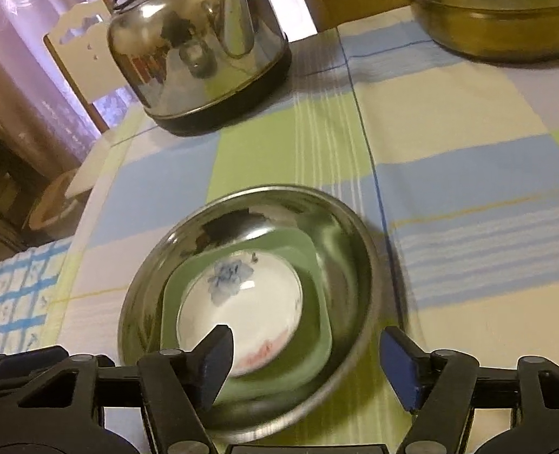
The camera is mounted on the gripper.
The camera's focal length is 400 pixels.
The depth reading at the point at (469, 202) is 289 millimetres.
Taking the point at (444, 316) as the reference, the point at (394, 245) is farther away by 50 millimetres.
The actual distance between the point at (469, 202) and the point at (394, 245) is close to 70 millimetres.
